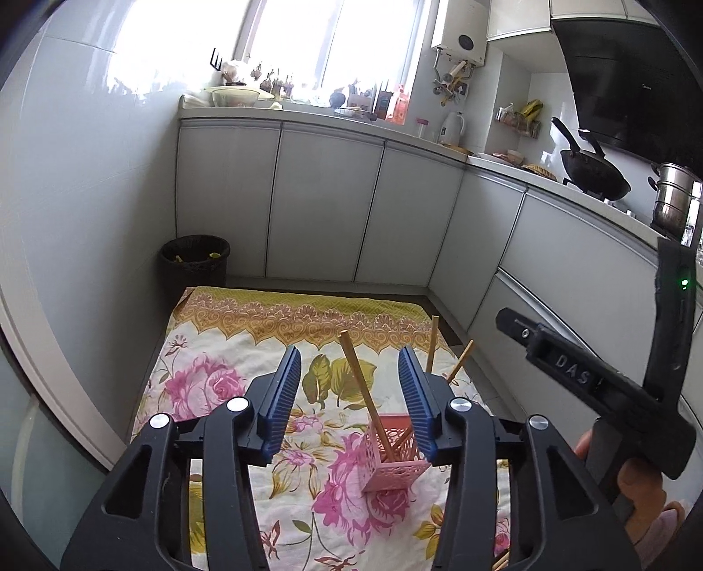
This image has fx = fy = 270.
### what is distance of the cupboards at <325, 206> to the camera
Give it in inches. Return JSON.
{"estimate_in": 40.6}

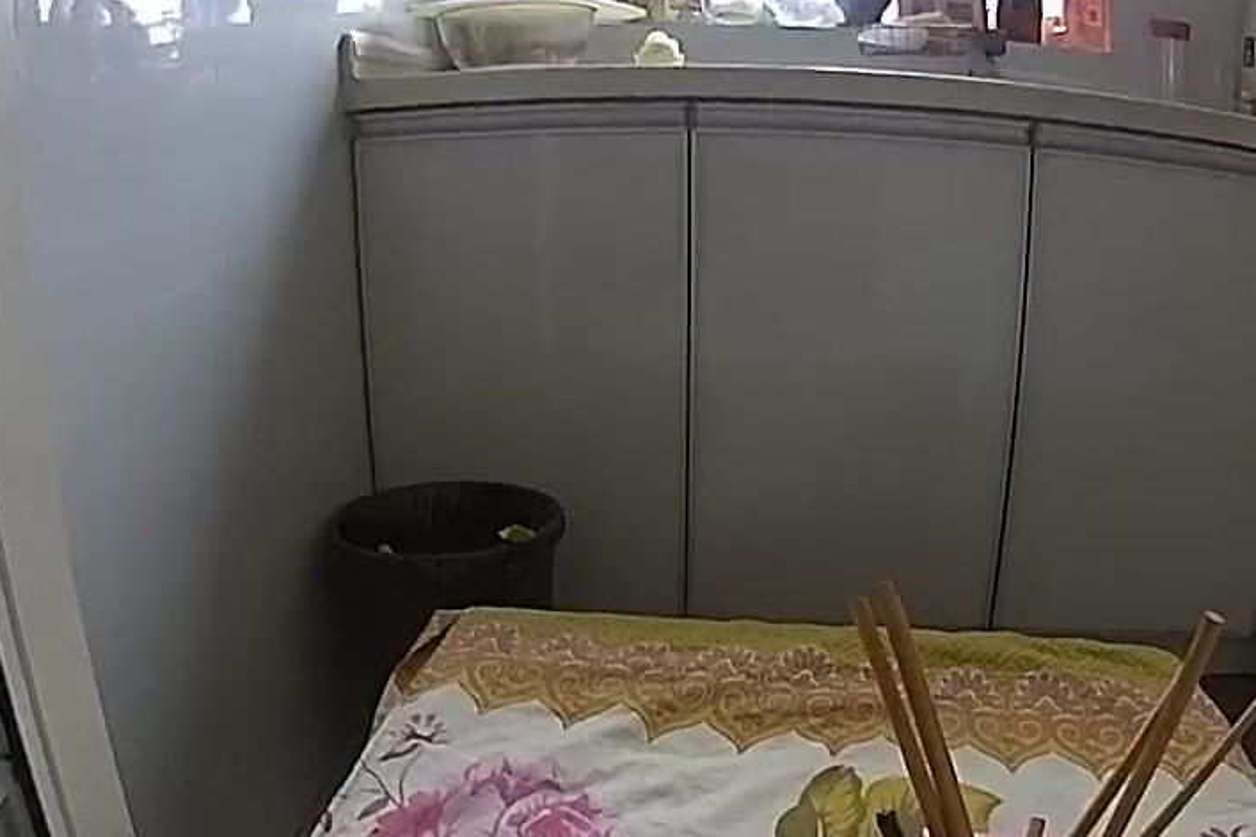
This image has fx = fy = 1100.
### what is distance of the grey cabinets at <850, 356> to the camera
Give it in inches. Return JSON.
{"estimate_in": 49.4}

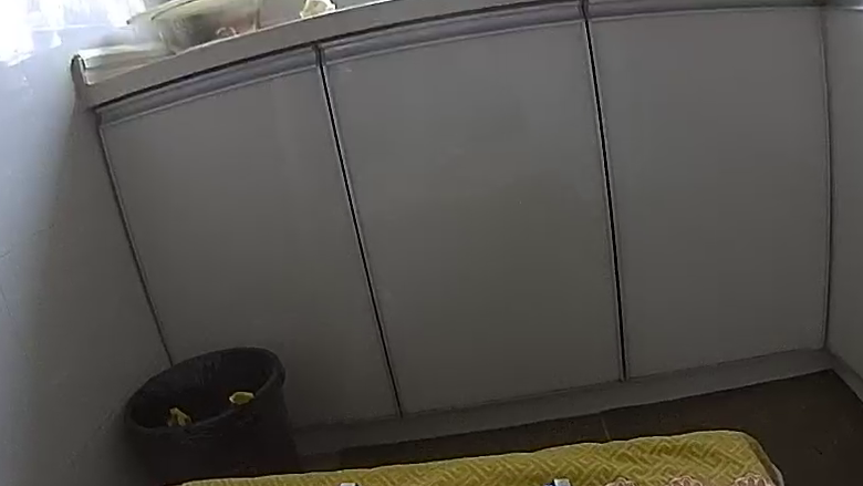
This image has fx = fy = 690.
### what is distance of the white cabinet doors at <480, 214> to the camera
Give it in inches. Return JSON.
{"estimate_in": 41.4}

